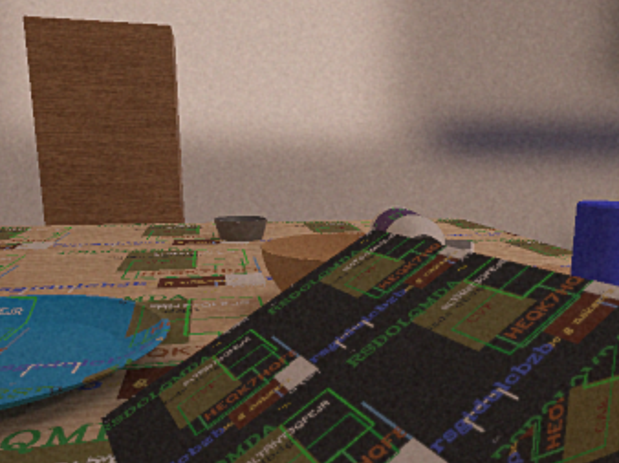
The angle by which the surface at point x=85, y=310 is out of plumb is 65°.
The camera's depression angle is 8°.
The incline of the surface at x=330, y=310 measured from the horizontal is 29°.
